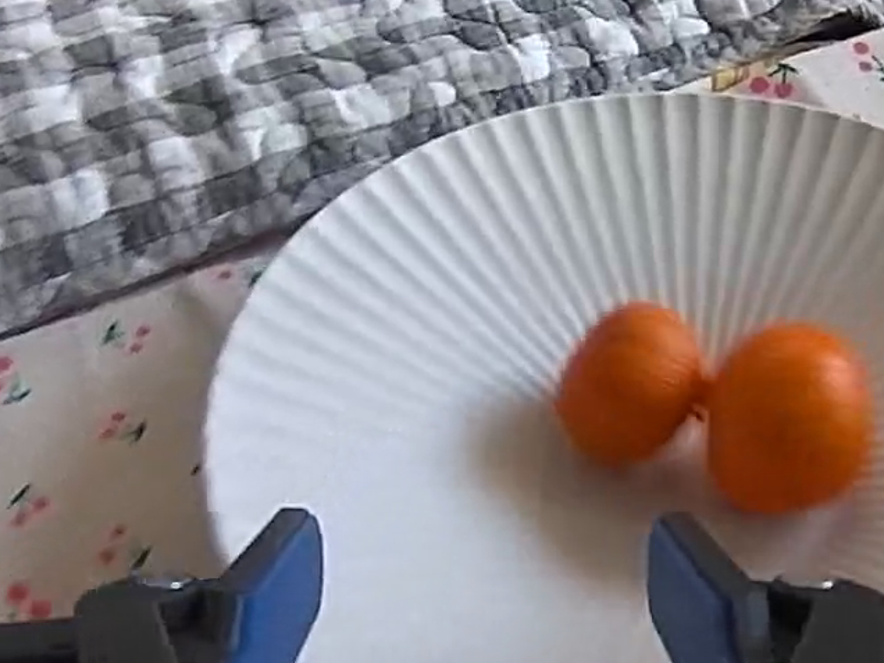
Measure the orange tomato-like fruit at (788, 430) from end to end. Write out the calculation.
Real size ≈ 4.1 cm
Edge pixels: (788, 324), (788, 512)
Apparent size = 512 - 324 = 188 px
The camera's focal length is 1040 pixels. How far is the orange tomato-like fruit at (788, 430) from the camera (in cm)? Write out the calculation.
Distance = focal length × real size / apparent size = 1040 × 4.1 / 188 = 22.7 cm
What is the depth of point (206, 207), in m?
0.303
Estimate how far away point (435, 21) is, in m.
0.338
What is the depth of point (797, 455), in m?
0.209
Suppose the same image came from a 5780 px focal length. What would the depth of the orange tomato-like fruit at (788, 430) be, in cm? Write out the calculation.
Distance = focal length × real size / apparent size = 5780 × 4.1 / 188 = 126.1 cm
